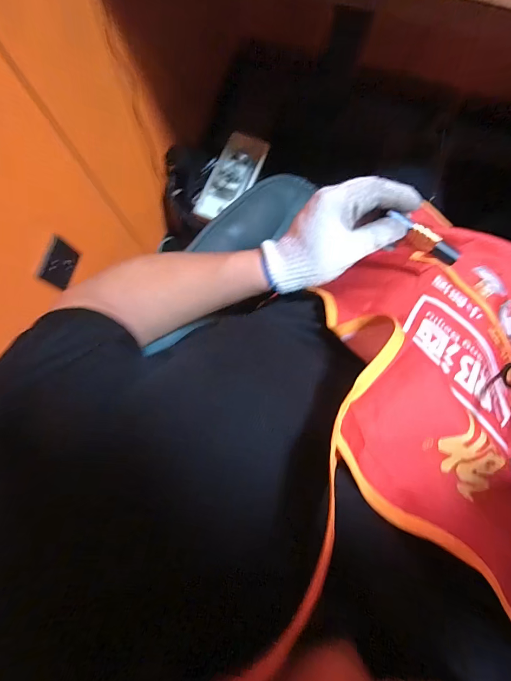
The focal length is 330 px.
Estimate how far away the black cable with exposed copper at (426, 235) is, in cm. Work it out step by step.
Opposite edges: (387, 213), (455, 262)
Real span ~ 8.4 cm
Span in the image = sqrt((455 - 387)**2 + (262 - 213)**2) = 84 px
Depth = focal length * real span / span in the image = 330 * 8.4 / 84 = 33.0 cm
